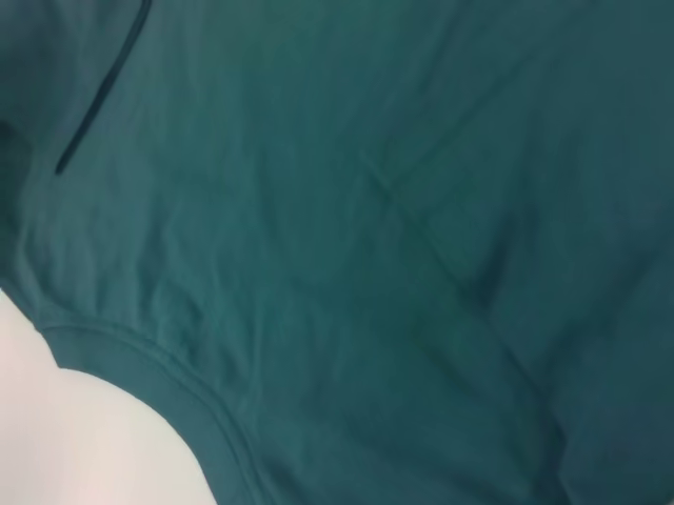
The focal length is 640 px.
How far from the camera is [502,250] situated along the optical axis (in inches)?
8.66

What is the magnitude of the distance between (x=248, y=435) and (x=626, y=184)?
0.176 metres

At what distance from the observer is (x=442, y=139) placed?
24.1 cm

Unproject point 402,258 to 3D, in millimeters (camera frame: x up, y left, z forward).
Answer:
(-1, -23, 242)

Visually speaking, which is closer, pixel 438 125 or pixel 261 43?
pixel 438 125

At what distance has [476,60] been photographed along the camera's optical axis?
0.239 meters

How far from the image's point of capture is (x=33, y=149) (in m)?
0.398

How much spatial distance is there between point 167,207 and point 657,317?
0.748ft

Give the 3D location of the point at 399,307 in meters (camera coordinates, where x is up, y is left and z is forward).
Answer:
(-0.020, -0.021, 0.239)

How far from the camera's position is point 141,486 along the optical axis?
30.5 centimetres

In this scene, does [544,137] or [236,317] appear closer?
[544,137]

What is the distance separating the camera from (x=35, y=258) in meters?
0.382

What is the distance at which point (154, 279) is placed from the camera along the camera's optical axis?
32.0cm

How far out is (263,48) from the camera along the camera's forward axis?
11.96 inches

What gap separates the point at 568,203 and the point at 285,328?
123 millimetres

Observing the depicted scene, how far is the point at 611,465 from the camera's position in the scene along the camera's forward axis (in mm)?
192

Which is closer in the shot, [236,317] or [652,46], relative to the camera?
[652,46]

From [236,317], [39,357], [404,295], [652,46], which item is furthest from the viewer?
[39,357]

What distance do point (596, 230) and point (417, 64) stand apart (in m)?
0.098

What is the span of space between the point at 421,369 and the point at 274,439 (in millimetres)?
73

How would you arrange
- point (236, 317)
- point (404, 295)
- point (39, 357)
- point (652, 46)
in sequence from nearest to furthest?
1. point (652, 46)
2. point (404, 295)
3. point (236, 317)
4. point (39, 357)

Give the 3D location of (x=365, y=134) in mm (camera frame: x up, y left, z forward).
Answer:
(49, -9, 261)

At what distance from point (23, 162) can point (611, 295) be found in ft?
1.167
